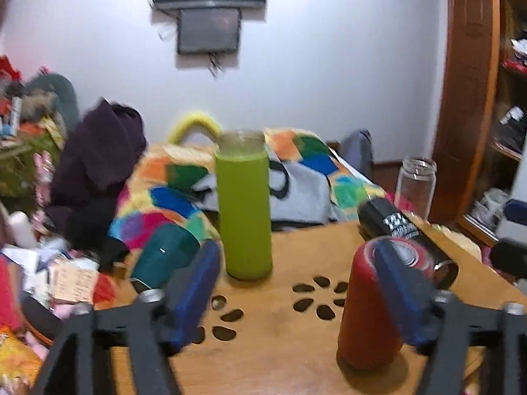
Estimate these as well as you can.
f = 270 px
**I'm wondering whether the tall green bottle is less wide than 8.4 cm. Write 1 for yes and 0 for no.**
1

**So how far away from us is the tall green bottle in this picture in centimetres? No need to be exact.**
29 cm

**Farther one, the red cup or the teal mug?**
the teal mug

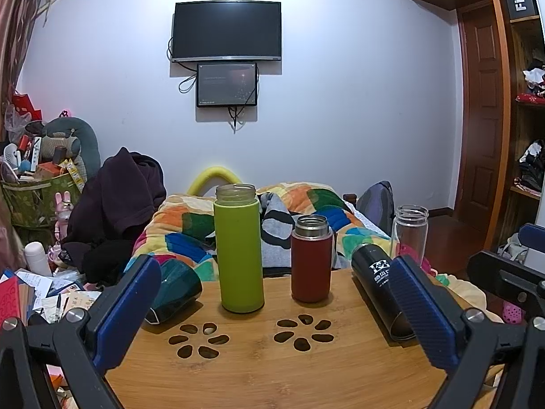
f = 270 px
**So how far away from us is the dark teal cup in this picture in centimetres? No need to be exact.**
34 cm

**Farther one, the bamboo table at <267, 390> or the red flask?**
the red flask

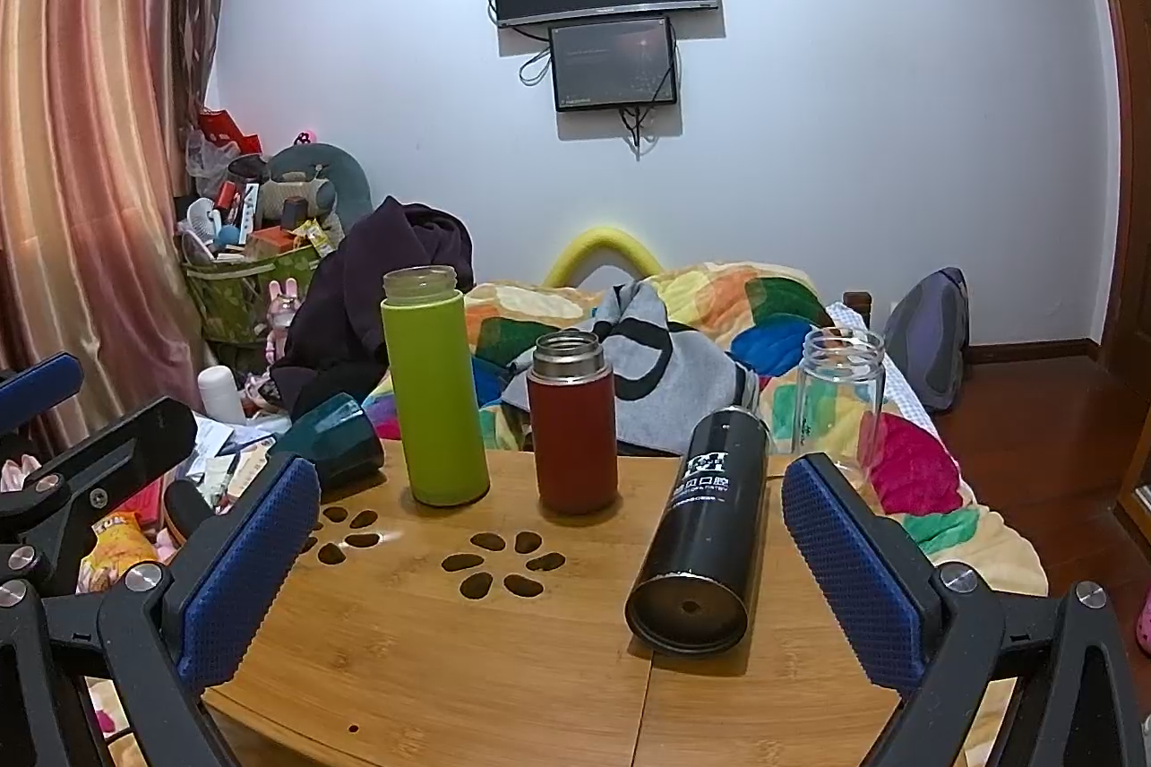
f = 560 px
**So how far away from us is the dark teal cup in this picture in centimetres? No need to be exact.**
43 cm

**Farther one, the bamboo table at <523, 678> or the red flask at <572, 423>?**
the red flask

